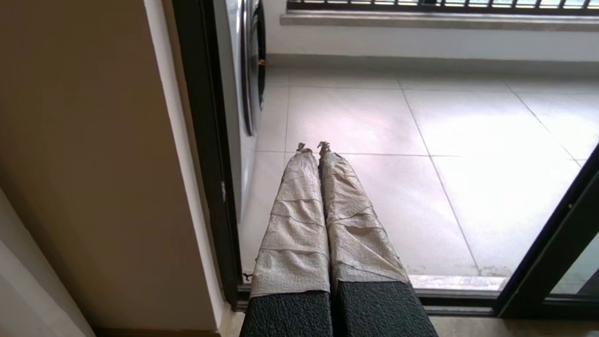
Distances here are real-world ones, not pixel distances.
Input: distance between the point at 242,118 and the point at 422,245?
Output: 67.9 centimeters.
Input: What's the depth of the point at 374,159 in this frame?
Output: 150.1 centimeters.
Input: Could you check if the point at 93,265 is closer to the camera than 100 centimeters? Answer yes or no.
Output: Yes.
